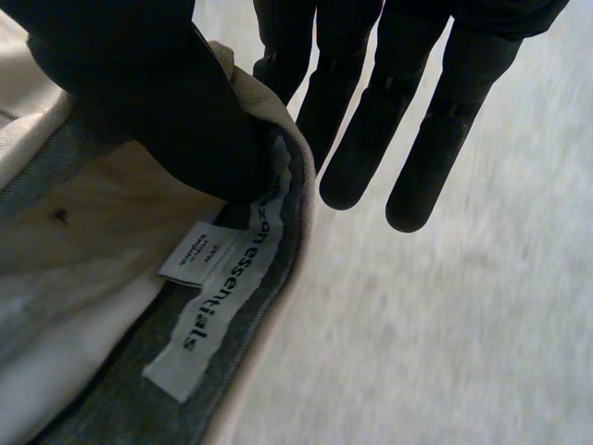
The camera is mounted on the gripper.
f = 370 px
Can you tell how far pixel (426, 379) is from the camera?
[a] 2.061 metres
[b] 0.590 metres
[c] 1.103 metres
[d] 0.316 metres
[b]
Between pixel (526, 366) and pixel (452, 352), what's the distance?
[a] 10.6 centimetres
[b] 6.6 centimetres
[a]
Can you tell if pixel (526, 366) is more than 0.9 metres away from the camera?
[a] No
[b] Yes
[a]
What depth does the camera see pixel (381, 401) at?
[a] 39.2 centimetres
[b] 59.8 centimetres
[b]
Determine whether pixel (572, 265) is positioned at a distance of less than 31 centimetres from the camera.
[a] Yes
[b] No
[b]
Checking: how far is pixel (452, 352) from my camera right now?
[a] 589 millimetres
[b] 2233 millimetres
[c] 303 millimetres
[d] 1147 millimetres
[a]
